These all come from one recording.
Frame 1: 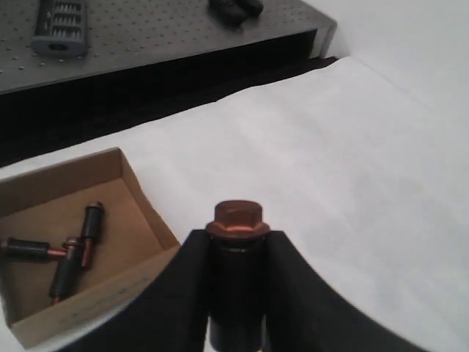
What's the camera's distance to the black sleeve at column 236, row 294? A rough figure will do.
~0.10 m.
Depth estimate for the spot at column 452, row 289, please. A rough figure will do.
~0.42 m.
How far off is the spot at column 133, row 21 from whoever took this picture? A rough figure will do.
~0.62 m.
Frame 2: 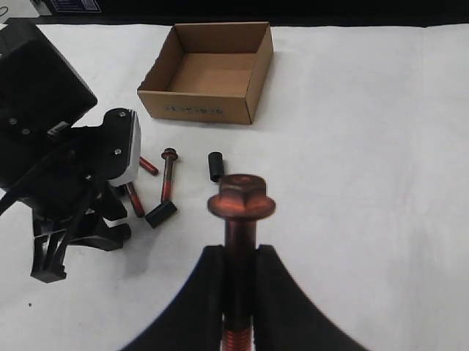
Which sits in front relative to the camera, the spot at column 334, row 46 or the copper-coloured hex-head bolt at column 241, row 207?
The copper-coloured hex-head bolt at column 241, row 207.
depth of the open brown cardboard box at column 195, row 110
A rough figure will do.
~0.47 m.
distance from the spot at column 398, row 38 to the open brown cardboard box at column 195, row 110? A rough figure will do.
~0.31 m.
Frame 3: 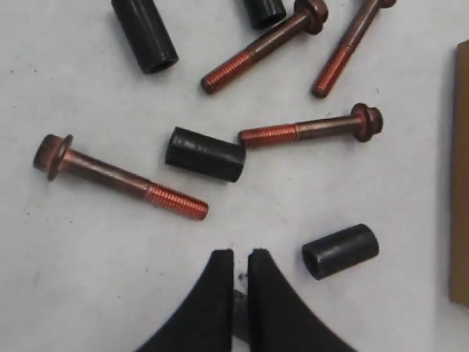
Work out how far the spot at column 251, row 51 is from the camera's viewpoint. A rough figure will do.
~0.18 m.
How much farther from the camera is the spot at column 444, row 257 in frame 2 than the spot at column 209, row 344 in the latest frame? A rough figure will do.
0.26 m.
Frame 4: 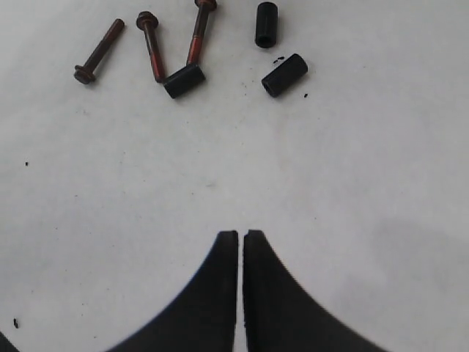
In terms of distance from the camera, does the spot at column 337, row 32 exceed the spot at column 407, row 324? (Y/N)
Y.
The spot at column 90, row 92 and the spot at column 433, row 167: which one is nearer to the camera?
The spot at column 433, row 167.
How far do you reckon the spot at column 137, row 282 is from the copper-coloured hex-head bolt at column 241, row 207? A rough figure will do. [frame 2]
~0.32 m.
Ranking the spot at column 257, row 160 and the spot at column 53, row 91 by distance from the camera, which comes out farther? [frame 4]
The spot at column 53, row 91.
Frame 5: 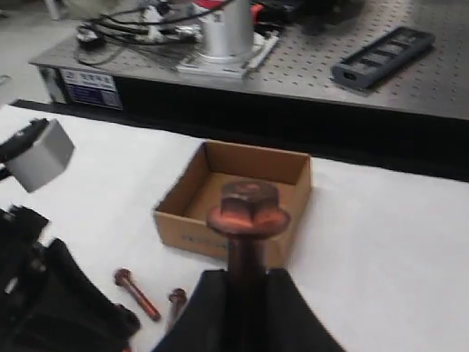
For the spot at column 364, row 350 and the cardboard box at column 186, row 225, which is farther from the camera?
The cardboard box at column 186, row 225.
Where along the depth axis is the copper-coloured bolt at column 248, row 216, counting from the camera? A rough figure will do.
~0.10 m.
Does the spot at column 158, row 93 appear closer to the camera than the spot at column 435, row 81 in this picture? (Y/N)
N.
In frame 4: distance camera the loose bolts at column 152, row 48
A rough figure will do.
~0.33 m.
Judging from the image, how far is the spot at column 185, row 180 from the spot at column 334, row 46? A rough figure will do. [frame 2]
~0.29 m.
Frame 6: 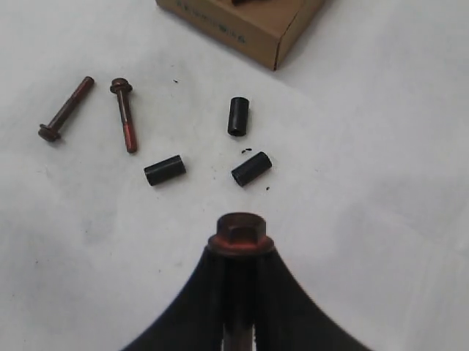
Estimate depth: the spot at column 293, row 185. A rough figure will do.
~0.33 m.
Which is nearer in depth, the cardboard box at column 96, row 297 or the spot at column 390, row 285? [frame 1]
The cardboard box at column 96, row 297.
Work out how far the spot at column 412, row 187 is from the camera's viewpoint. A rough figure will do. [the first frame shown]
~0.50 m.
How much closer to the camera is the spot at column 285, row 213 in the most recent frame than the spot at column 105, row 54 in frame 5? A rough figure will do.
0.53 m.
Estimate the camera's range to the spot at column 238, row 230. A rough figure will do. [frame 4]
~0.26 m.
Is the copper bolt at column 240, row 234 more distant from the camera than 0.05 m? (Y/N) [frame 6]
Y.
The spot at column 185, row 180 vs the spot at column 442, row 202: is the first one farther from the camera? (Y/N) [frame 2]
Y.
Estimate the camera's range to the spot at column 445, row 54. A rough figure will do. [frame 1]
~0.59 m.
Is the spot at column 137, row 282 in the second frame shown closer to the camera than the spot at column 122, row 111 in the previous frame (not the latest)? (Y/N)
Y.
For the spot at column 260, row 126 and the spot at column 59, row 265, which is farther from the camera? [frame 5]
The spot at column 260, row 126.
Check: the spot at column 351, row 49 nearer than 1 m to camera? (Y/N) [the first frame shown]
Y.
